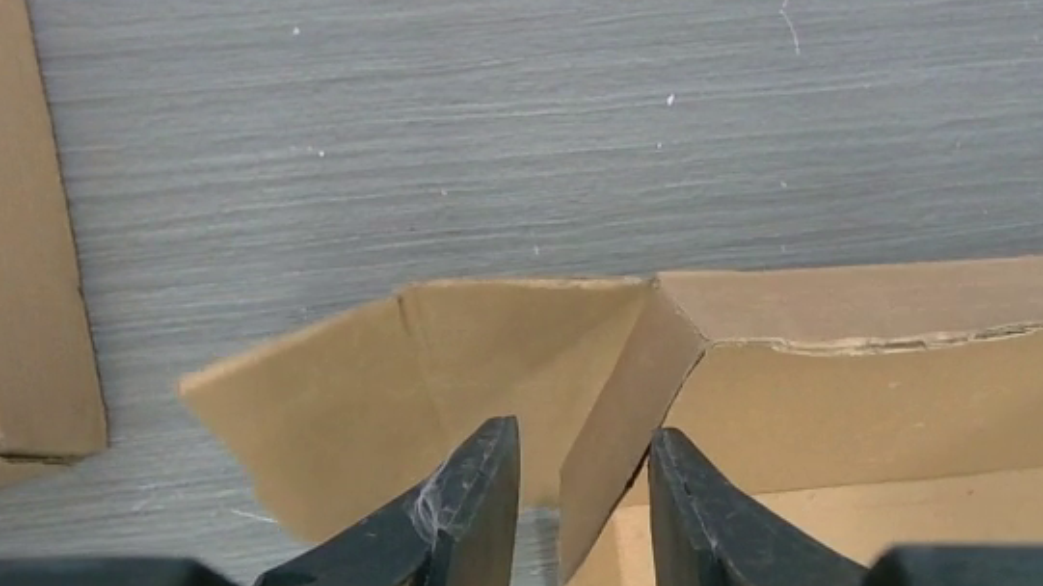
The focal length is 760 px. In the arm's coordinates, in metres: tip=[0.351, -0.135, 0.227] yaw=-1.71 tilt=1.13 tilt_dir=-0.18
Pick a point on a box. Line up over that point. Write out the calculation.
Box: pixel (35, 394)
Where the gripper would land: (539, 488)
Error right in the picture ≈ -0.209 m
Error up in the picture ≈ 0.033 m
Picture right, in the arm's axes = (cos(yaw), sin(yaw)) = (cos(-1.71), sin(-1.71)) = (-0.139, -0.990)
Picture up, in the arm's axes = (-sin(yaw), cos(yaw)) = (0.990, -0.139)
Move = error right * picture right + error up * picture up = -0.209 * (-0.139, -0.990) + 0.033 * (0.990, -0.139) = (0.062, 0.202) m
Target = tip + move = (0.351, -0.135) + (0.062, 0.202) = (0.413, 0.067) m
Distance to move = sqrt(0.062^2 + 0.202^2) = 0.211 m
Lined up before the move (within 0.02 m)? 0.211 >= 0.02, so no
